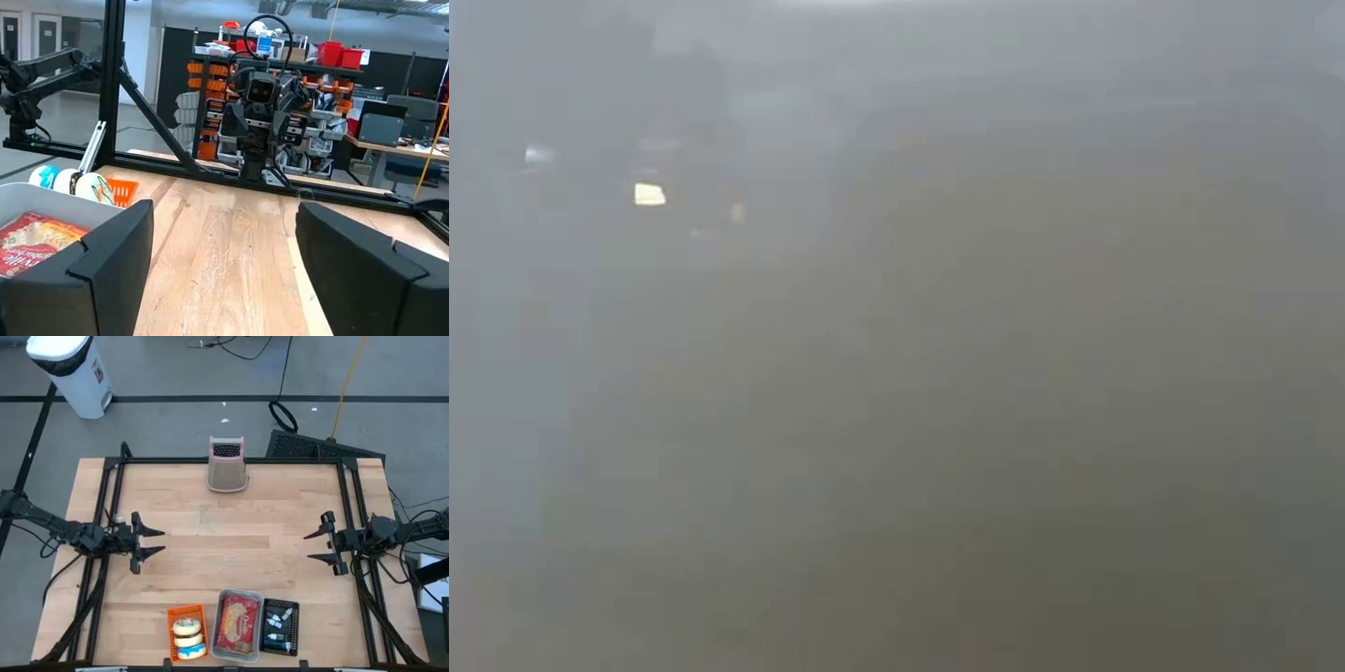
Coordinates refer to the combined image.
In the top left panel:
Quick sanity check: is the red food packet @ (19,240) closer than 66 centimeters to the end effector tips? Yes
